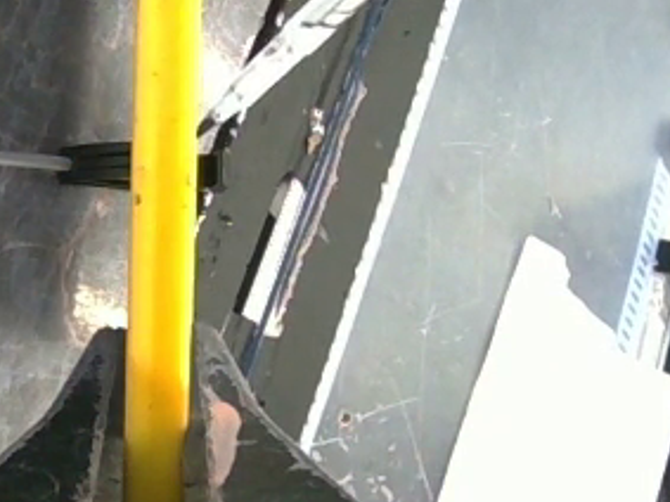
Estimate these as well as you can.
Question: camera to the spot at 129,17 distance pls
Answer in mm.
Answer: 379 mm

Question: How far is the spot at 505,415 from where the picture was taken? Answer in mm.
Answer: 669 mm

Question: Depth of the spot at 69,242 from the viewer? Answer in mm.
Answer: 363 mm

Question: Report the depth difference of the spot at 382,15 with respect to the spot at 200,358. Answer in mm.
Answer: 395 mm

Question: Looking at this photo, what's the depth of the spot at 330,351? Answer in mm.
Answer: 506 mm

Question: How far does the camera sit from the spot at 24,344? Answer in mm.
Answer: 350 mm

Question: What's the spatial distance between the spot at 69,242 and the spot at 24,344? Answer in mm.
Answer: 41 mm

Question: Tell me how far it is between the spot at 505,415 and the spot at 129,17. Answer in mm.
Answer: 392 mm

